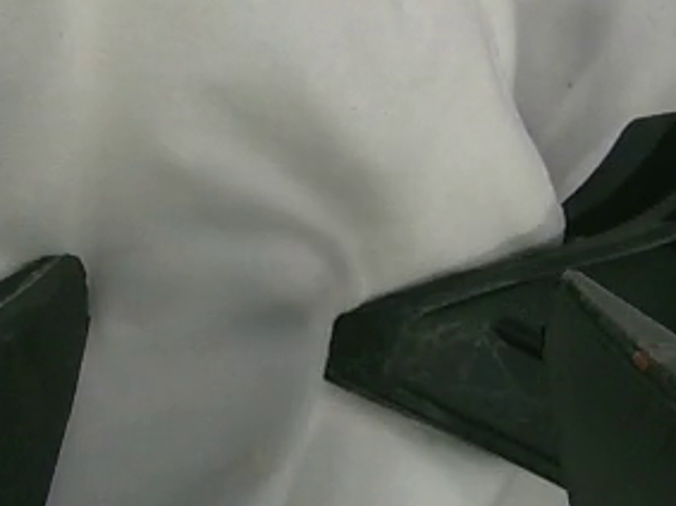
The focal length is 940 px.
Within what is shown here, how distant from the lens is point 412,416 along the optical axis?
19.1cm

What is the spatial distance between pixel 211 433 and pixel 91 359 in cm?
3.1

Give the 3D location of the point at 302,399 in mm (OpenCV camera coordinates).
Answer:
(-7, 30, 197)

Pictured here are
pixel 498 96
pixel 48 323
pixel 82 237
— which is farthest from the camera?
pixel 498 96

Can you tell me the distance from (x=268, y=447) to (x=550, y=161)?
6.03 inches

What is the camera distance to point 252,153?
0.566ft

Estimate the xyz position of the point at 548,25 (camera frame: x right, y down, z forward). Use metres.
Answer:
(0.066, -0.072, 0.292)

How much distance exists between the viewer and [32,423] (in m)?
0.130

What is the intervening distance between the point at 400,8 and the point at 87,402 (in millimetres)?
100

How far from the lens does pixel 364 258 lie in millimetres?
198

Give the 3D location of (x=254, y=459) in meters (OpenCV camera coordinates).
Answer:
(-0.017, 0.041, 0.192)

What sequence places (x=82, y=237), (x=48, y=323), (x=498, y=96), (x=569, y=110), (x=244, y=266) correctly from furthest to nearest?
(x=569, y=110) → (x=498, y=96) → (x=244, y=266) → (x=82, y=237) → (x=48, y=323)

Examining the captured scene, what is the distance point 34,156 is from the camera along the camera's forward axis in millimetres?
144

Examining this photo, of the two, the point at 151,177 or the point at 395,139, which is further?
the point at 395,139

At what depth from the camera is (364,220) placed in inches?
7.65

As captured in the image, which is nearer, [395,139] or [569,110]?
[395,139]

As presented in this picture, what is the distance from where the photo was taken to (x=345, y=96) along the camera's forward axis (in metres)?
0.182

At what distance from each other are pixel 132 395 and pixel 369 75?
0.249 feet

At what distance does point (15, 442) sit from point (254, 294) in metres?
0.066

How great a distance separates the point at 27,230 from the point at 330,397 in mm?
80

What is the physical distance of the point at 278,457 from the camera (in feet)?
0.644

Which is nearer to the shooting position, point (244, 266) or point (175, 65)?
point (175, 65)

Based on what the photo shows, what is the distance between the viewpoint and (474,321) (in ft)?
0.620
